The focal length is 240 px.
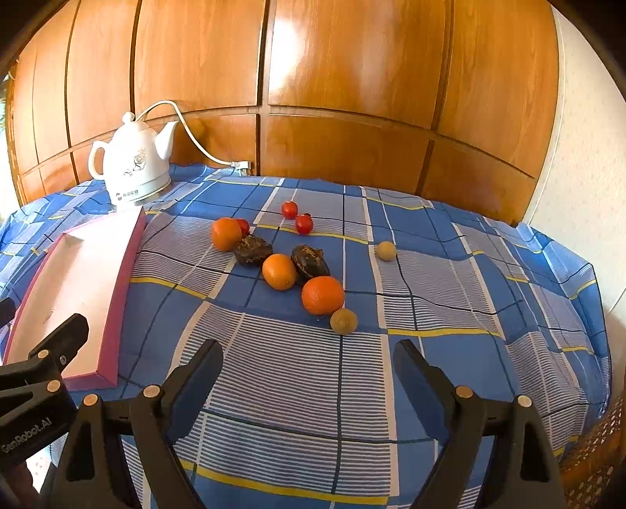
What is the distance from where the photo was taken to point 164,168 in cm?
40.2

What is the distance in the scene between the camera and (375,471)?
0.391 ft

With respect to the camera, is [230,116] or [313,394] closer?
[313,394]

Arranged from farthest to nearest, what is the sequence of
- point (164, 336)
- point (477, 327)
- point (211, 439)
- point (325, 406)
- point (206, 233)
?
point (206, 233) > point (477, 327) > point (164, 336) > point (325, 406) > point (211, 439)

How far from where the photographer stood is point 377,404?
16.4cm

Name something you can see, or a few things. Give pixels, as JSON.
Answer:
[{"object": "table", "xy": [567, 313]}, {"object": "tray", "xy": [78, 282]}]

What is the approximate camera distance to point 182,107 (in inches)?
16.67

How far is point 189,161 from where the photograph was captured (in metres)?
0.521

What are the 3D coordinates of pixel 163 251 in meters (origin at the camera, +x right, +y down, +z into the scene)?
(-0.190, -0.029, 0.275)

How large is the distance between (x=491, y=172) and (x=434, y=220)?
0.287 m

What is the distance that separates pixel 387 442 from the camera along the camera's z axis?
0.136 m

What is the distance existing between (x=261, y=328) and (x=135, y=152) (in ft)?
1.346

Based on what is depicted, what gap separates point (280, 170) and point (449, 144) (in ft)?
1.350

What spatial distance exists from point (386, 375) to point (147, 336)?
21.6 centimetres

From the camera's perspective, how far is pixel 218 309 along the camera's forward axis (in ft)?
0.729

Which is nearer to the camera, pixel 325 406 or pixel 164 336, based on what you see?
pixel 325 406

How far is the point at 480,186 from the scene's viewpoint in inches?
18.88

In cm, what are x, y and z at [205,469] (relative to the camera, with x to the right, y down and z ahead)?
(-6.8, 13.1, 11.0)
